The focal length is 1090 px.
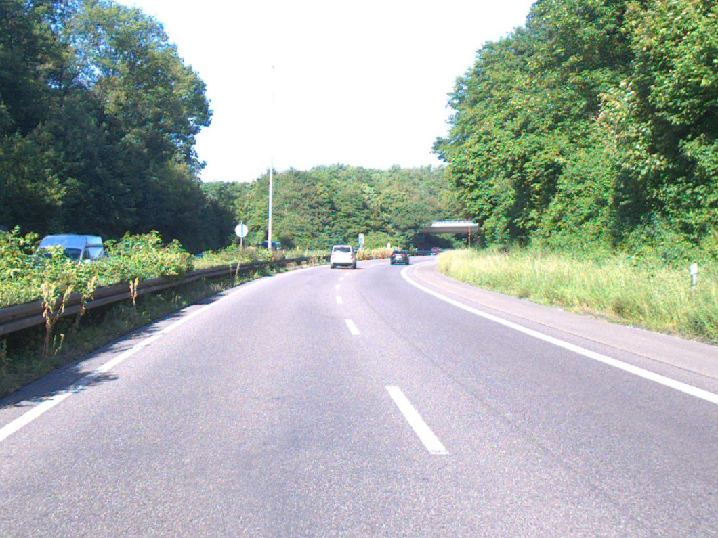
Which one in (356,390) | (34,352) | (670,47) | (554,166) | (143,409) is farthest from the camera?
(554,166)

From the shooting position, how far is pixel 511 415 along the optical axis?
10.6m

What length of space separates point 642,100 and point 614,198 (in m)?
10.5

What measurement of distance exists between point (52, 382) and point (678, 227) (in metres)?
26.5

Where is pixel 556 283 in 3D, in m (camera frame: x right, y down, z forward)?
(6.10, 0.41, 34.08)

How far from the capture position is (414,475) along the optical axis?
7717 millimetres

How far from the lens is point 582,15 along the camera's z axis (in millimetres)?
59286

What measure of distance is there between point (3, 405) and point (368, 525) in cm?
547

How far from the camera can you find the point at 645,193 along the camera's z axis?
122ft

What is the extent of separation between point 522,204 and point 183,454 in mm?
58342

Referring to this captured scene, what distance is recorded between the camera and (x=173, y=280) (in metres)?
28.3

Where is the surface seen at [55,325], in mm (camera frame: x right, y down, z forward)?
(-4012, 716, 14352)

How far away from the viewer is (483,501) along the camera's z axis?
6.90m

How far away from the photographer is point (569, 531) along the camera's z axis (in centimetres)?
624

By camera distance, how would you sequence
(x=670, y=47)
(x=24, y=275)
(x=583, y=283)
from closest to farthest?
(x=24, y=275), (x=670, y=47), (x=583, y=283)

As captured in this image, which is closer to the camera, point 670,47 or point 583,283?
point 670,47

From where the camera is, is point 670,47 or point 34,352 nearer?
point 34,352

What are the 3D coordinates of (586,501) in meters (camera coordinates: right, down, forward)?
(1.41, 1.38, 6.90)

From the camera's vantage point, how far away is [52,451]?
827cm

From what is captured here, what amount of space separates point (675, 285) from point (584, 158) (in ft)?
89.1

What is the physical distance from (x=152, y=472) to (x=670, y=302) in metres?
17.7

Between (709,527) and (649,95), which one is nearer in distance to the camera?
(709,527)

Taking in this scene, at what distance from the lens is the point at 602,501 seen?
22.8ft
